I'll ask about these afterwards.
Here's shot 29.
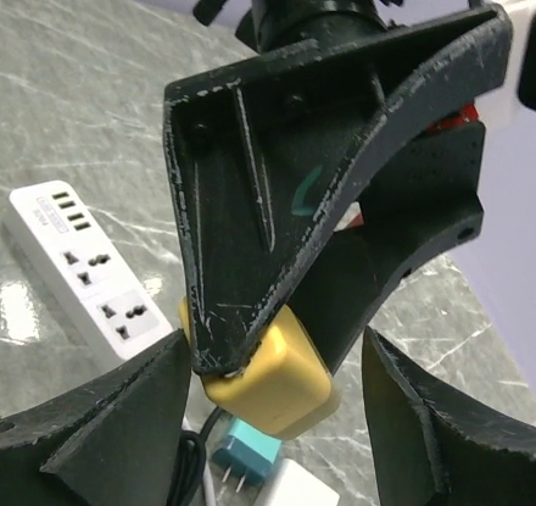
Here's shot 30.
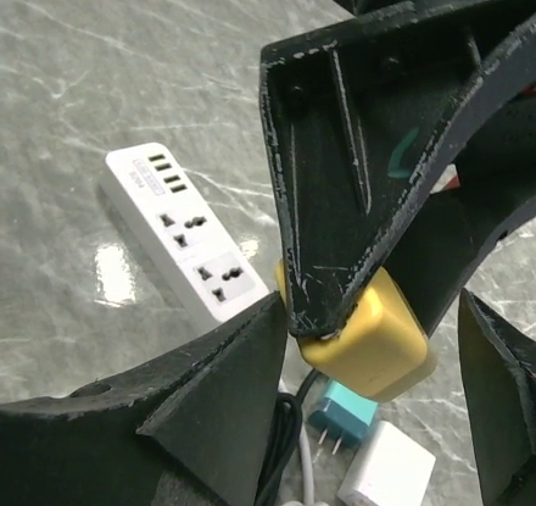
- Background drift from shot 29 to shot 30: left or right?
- Right
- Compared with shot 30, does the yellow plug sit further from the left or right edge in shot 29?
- Right
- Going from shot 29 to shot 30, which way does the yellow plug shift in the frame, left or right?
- Right
